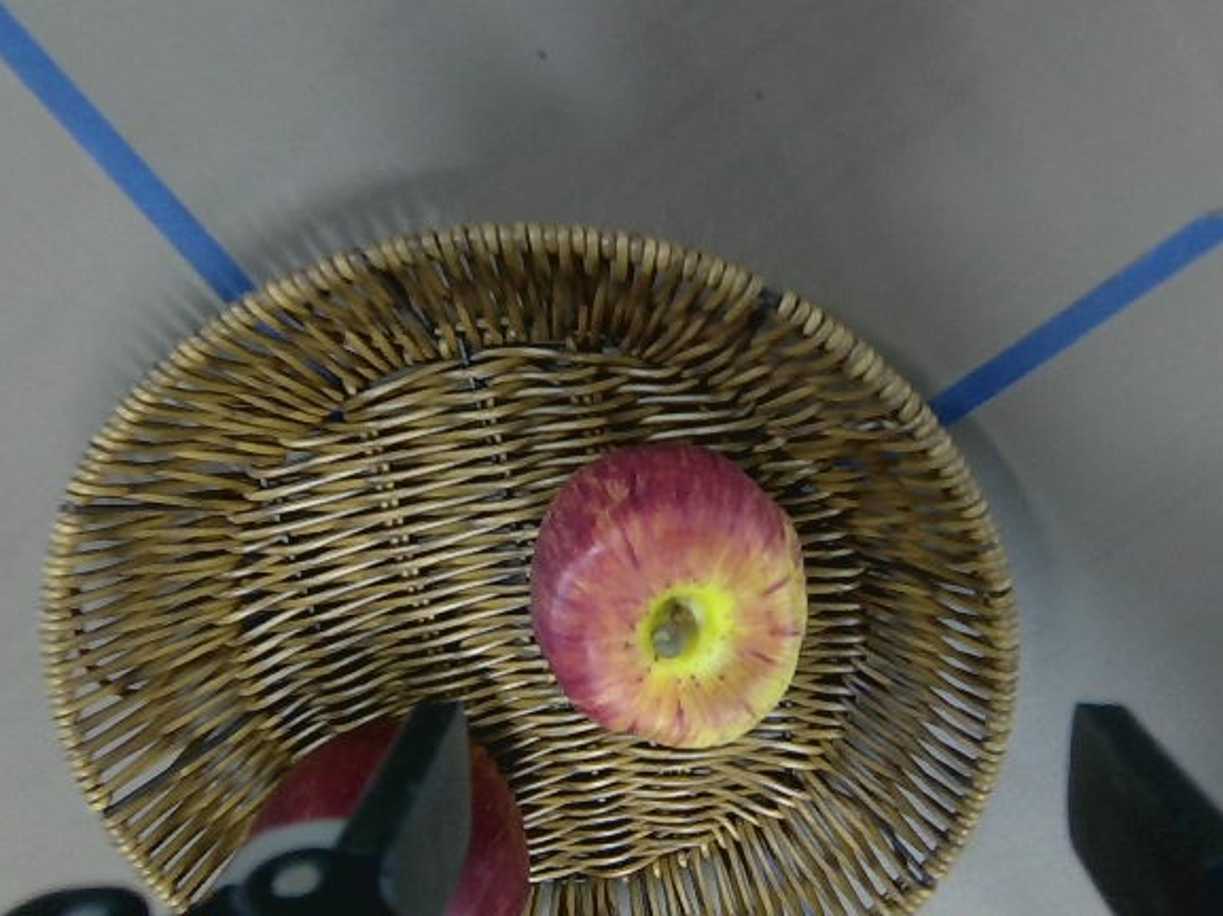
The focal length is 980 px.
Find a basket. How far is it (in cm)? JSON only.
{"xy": [299, 522], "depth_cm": 25.5}
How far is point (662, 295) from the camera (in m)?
0.228
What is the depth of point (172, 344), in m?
0.249
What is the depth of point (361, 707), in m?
0.269
